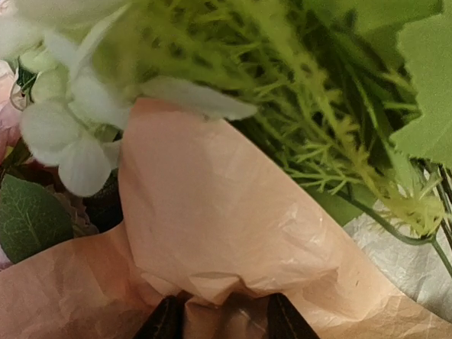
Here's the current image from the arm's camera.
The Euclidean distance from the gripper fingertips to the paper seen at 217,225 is 0.044m.
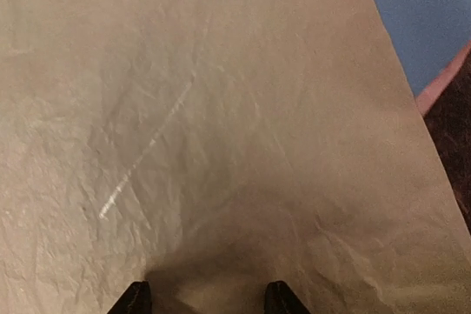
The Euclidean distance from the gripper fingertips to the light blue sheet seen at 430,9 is 0.134m.
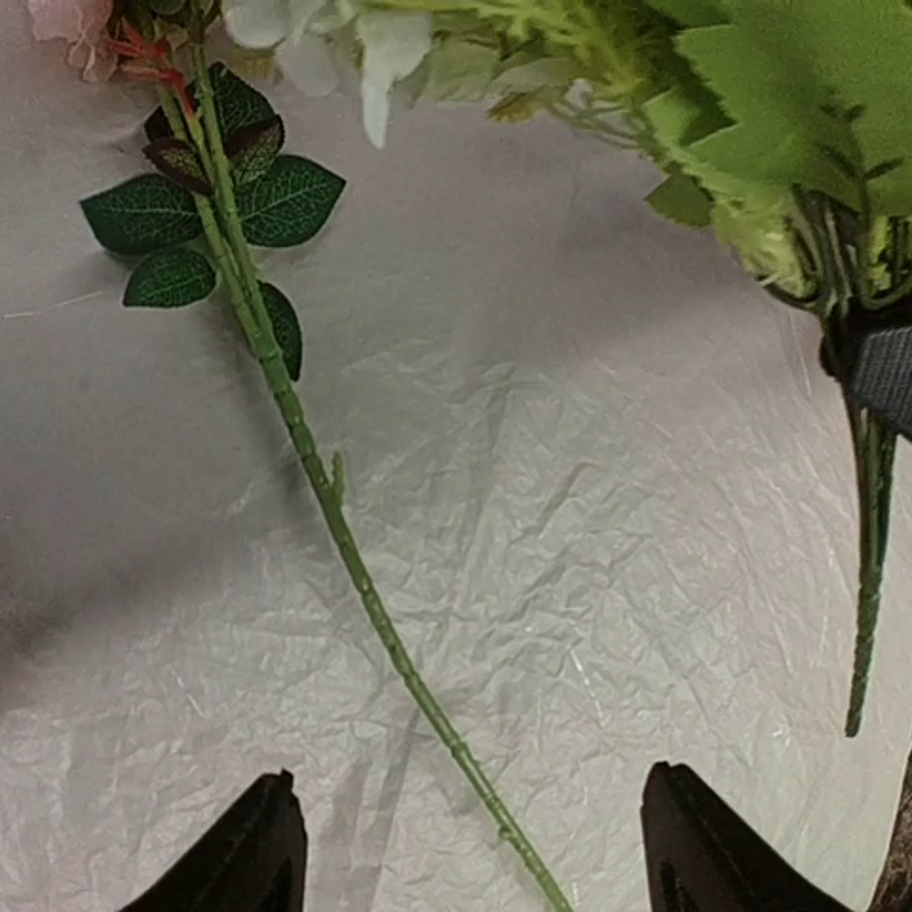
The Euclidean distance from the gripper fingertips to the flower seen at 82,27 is 0.244m.
